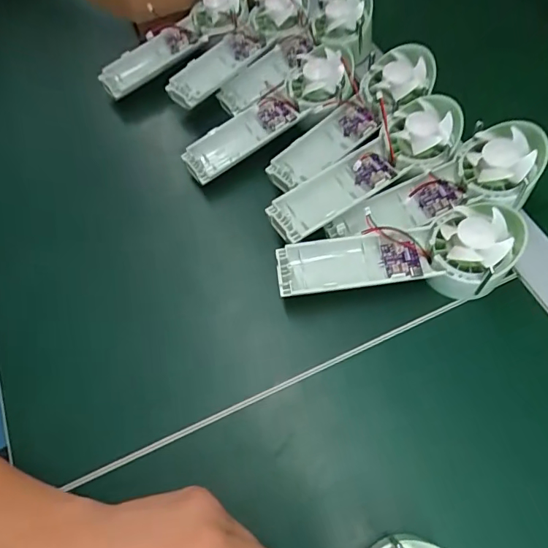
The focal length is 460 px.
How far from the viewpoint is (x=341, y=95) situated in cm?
41.1

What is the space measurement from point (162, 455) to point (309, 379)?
115 millimetres

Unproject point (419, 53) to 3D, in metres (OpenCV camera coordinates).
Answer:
(0.130, -0.196, 0.411)

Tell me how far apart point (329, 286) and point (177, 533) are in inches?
7.26

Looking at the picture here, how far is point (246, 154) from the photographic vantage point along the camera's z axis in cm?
41.6

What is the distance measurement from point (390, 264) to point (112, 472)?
0.245m

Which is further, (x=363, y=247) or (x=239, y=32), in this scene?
(x=239, y=32)

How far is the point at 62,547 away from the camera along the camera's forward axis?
235mm

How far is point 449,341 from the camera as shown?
0.351 m

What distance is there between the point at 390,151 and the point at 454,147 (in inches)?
1.98

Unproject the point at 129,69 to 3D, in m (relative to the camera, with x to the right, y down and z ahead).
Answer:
(-0.143, -0.204, 0.459)

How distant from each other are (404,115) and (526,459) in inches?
11.52

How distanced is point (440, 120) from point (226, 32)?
0.773 ft

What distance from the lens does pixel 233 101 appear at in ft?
1.481

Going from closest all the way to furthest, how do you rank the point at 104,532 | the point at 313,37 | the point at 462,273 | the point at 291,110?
the point at 104,532
the point at 462,273
the point at 291,110
the point at 313,37

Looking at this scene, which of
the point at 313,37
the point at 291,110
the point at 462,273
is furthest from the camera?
the point at 313,37

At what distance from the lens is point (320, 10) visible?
1.527 feet

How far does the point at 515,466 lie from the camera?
358 millimetres

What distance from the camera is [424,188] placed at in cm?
36.8

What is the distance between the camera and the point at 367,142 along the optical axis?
395 millimetres

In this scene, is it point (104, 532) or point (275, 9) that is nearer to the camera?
point (104, 532)

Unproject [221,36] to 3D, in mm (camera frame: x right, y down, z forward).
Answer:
(-53, -239, 465)

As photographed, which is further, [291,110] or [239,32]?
[239,32]
